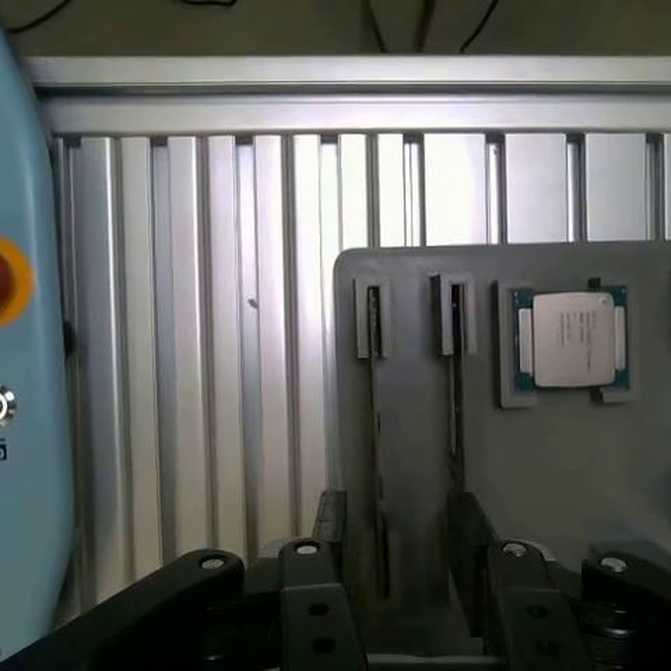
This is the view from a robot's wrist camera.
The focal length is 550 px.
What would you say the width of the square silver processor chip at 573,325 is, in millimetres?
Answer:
38 millimetres.
